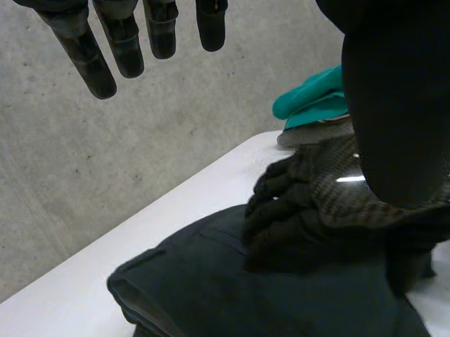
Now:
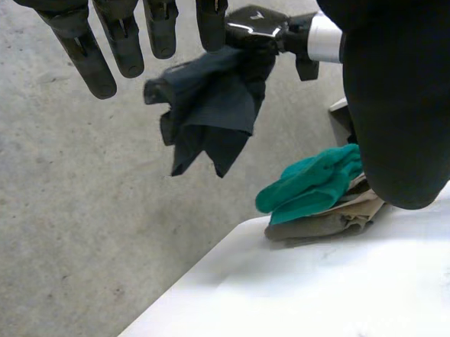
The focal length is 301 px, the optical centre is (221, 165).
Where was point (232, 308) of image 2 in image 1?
[240, 195]
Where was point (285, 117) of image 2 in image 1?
[315, 34]
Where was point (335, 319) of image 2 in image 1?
hidden
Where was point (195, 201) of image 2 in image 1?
[213, 107]
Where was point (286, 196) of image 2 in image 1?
[305, 100]
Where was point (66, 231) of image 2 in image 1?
[90, 115]
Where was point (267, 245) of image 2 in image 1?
[279, 151]
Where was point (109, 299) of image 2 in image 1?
[128, 182]
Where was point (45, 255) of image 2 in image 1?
[71, 134]
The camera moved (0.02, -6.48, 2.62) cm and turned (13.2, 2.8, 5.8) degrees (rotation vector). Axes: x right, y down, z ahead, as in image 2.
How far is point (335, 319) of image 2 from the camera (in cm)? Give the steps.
Same point in image 1: hidden, so can't triangulate
Depth by eye ≈ 38.4 cm
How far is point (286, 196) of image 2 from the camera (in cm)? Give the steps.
Same point in image 1: (305, 100)
Lens distortion: small
Corrected for the turn = (305, 100) rotated by (-13.2, -2.8, -5.8) degrees = (284, 163)
Parallax in y = 163 − 196 = -33 px
Pixels from centre = 163 − 165 = -2 px
Depth = (focal length × move down − pixels from centre × move ahead) ÷ parallax = (301 × (-6.48) − (-2) × 2.62) ÷ (-33) = (-1950.48 − (-5.24)) ÷ (-33) = -1945.24 ÷ (-33) = 58.9 cm
